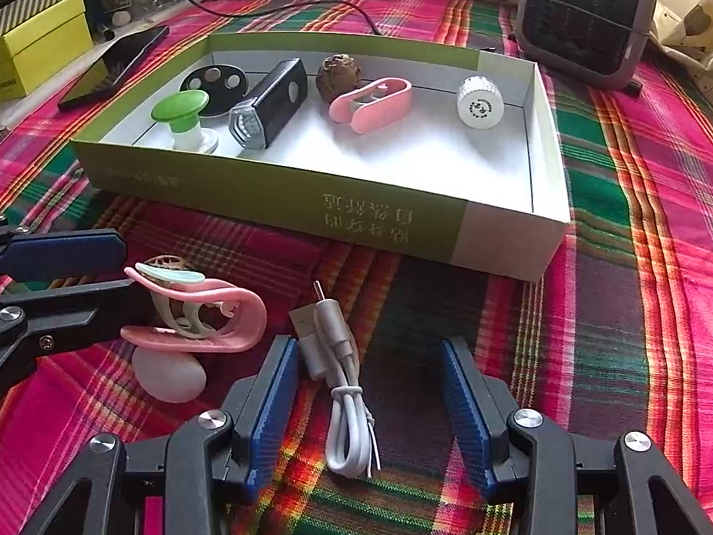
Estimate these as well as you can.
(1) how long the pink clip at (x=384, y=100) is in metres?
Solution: 0.047 m.
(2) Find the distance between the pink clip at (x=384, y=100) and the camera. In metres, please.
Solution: 0.198 m.
